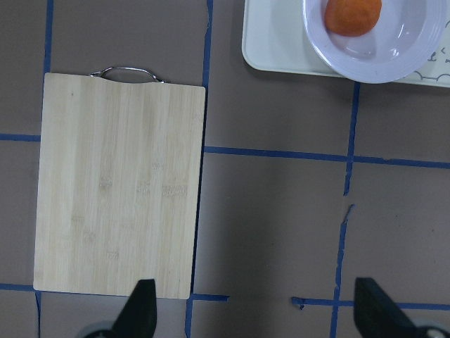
how to center the jaws on the orange @ column 349, row 17? left or right, up or down, how much
Jog 15.5cm to the right and 23.5cm up.
From the fingertips, how far forward (along the gripper axis) is the orange @ column 349, row 17?
Close to 32.3cm.
